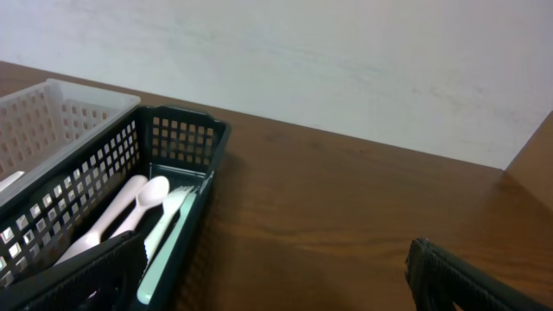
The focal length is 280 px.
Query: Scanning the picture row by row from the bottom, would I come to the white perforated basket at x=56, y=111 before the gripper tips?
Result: no
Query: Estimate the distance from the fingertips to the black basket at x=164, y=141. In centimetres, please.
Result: 31.8cm
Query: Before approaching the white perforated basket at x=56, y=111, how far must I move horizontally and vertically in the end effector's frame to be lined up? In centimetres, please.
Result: left: 28.3cm; down: 2.8cm
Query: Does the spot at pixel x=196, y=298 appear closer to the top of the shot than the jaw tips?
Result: no
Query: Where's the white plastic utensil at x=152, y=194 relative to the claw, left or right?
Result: left
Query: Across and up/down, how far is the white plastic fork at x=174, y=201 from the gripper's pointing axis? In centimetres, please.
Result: left: 11.3cm; down: 10.7cm
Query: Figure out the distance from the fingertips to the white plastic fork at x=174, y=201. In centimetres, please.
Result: 24.6cm
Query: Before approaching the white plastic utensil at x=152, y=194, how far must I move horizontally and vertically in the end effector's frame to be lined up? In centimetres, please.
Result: left: 13.9cm; down: 10.2cm
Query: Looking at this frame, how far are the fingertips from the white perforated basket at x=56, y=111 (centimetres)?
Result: 39.6cm
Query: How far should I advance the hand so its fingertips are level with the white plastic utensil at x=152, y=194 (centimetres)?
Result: 19.7cm
